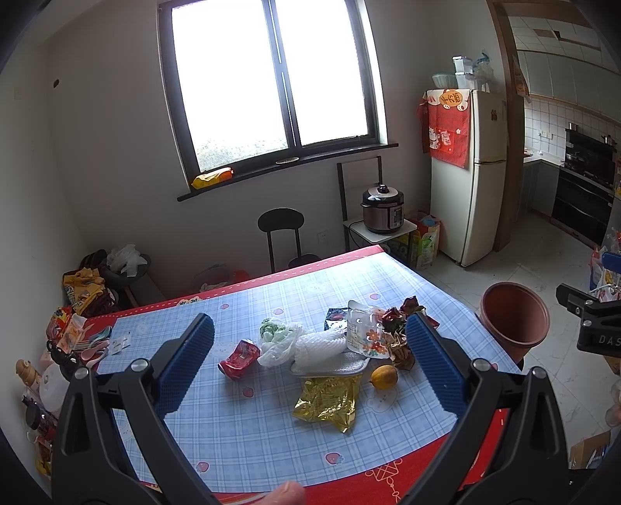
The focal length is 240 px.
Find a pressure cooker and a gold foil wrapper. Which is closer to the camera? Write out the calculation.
Pressure cooker: pixel (382, 202), depth: about 137.4 cm
Gold foil wrapper: pixel (326, 398), depth: about 39.4 cm
Comparison: 39.4 < 137.4
Closer to the camera: gold foil wrapper
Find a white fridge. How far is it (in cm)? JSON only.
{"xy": [466, 197], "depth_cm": 143.4}
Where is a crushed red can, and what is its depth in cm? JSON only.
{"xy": [247, 353], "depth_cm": 49.2}
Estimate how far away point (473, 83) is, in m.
1.040
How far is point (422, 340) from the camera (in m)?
0.092
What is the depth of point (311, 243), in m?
1.762
